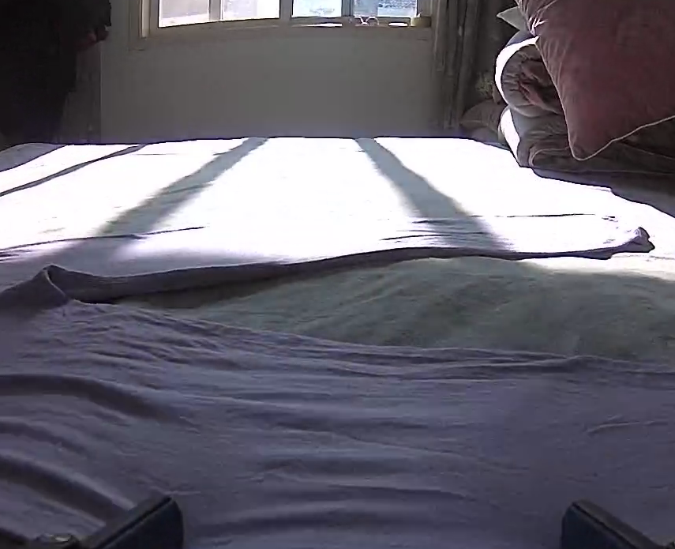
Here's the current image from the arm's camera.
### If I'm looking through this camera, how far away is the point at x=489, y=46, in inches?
93.0 inches

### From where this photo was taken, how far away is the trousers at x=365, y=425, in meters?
0.191 meters

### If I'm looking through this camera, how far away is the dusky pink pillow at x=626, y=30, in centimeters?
84.8 centimeters

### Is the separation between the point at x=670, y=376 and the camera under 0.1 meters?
no

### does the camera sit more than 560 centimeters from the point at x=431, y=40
no

